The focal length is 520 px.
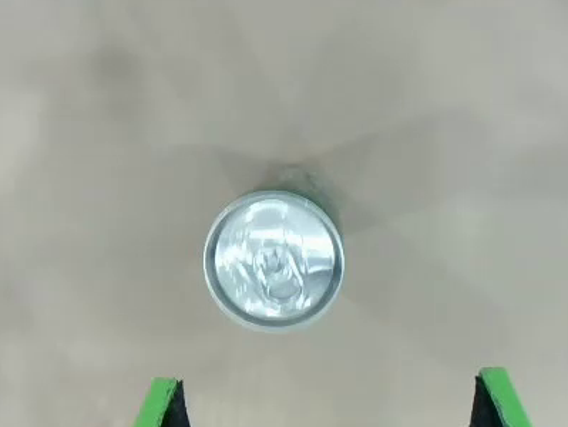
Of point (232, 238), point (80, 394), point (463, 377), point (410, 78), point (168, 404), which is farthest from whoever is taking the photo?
point (80, 394)

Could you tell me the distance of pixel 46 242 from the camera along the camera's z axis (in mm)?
334

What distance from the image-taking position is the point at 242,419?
344 mm

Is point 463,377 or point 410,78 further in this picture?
point 463,377

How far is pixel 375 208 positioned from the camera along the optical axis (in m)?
0.313

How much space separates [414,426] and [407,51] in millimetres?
252

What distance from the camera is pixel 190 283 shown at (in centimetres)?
33.0

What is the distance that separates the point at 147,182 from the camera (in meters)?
0.322

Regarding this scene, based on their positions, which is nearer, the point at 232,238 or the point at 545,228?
the point at 232,238

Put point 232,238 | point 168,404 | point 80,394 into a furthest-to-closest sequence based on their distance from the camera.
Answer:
point 80,394, point 232,238, point 168,404

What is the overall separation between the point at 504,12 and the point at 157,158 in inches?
9.32

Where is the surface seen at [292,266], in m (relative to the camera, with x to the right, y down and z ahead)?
(0.003, 0.020, 0.189)

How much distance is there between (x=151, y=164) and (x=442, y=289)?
20.2 cm

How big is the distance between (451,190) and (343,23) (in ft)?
0.400

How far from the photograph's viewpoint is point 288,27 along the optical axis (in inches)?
11.81

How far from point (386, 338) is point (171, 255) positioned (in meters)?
0.150

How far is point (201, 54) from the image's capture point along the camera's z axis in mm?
307

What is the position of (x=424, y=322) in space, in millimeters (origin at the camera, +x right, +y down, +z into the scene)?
(91, 71, 322)

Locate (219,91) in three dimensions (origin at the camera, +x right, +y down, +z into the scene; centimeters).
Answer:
(-4.0, -7.4, 30.9)

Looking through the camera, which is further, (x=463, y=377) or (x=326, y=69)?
(x=463, y=377)

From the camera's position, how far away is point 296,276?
0.190m

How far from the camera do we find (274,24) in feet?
0.985
